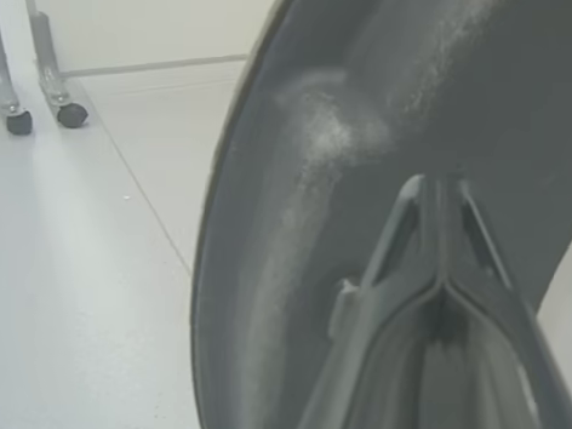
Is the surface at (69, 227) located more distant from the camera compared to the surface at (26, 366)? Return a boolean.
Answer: true
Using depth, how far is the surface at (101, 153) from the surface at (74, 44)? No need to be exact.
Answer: 1 foot
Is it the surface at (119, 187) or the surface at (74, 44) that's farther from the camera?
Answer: the surface at (74, 44)
